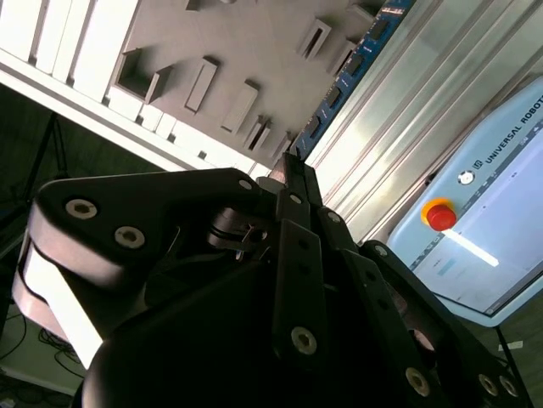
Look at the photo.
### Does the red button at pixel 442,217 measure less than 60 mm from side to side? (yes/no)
Yes.

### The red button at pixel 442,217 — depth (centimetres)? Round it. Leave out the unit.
37

